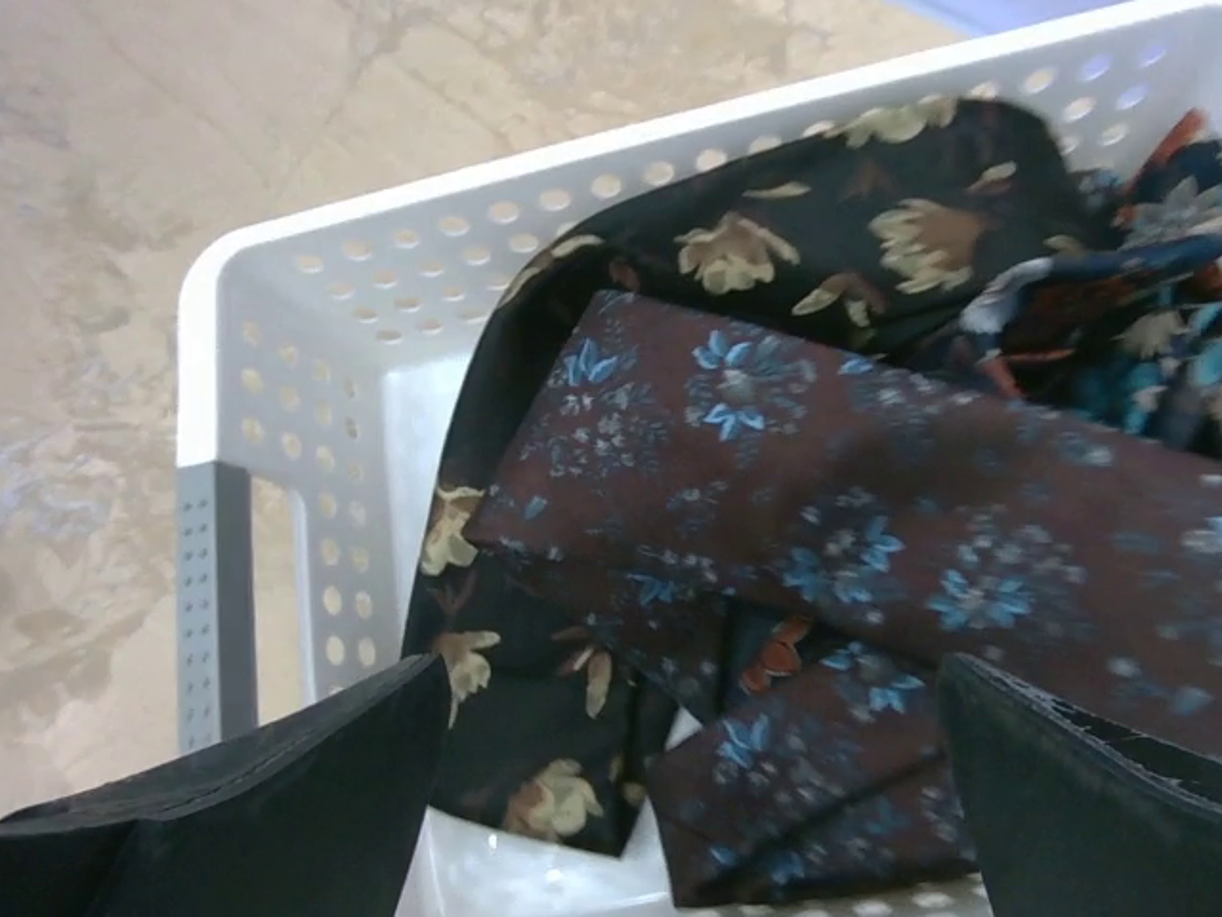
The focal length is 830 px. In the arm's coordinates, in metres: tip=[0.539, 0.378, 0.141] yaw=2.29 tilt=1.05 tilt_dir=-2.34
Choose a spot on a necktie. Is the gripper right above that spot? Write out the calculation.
Necktie: pixel (955, 524)
Spot straight below the gripper: (741, 697)
Gap right in the picture ≈ 0.055 m
Gap up in the picture ≈ 0.036 m
Picture right, in the arm's axes = (cos(yaw), sin(yaw)) = (cos(2.29), sin(2.29)) = (-0.659, 0.752)
Picture up, in the arm's axes = (-sin(yaw), cos(yaw)) = (-0.752, -0.659)
Move = gap right * picture right + gap up * picture up = 0.055 * (-0.659, 0.752) + 0.036 * (-0.752, -0.659) = (-0.063, 0.018) m
Target = tip + move = (0.539, 0.378) + (-0.063, 0.018) = (0.476, 0.396) m
Distance to move = sqrt((-0.063)^2 + 0.018^2) = 0.066 m
Lined up (within 0.02 m)? 0.066 >= 0.02, so no
